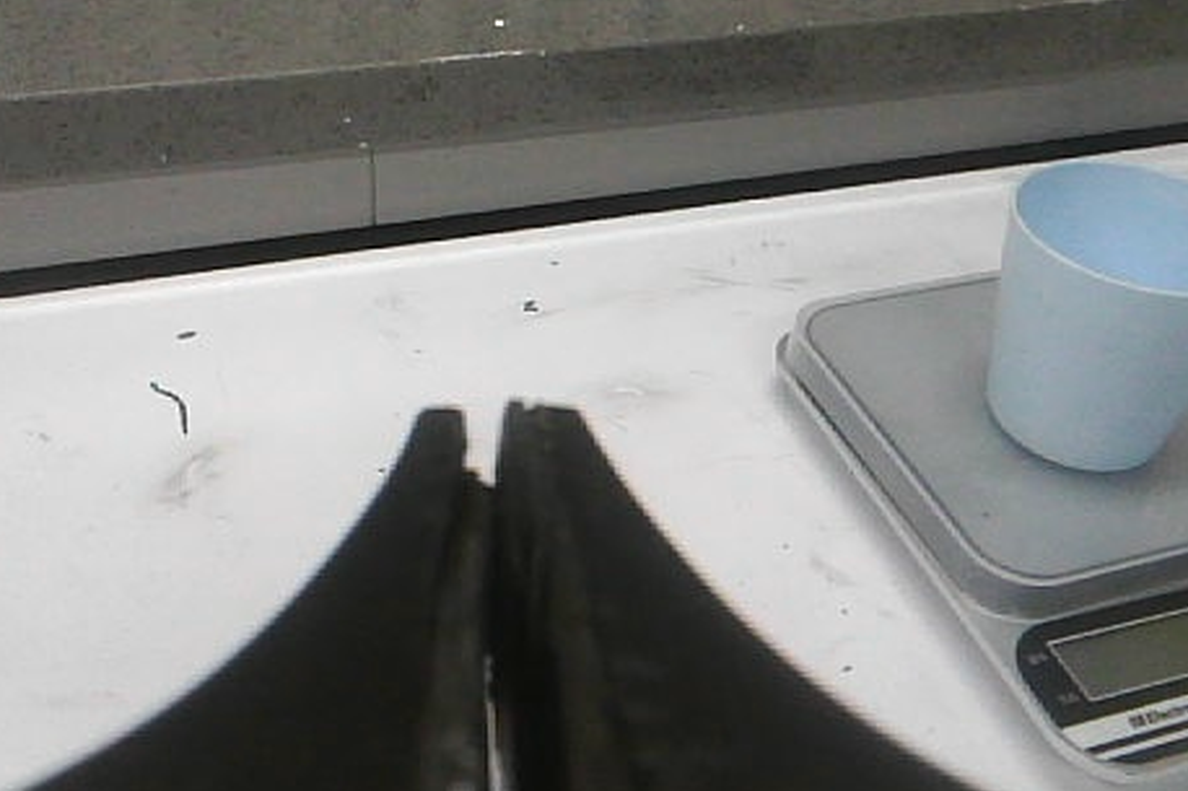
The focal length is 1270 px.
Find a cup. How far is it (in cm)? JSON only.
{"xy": [1124, 309], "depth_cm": 37.2}
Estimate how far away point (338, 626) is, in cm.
8.0
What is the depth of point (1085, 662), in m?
0.376
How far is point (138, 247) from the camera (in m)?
0.558
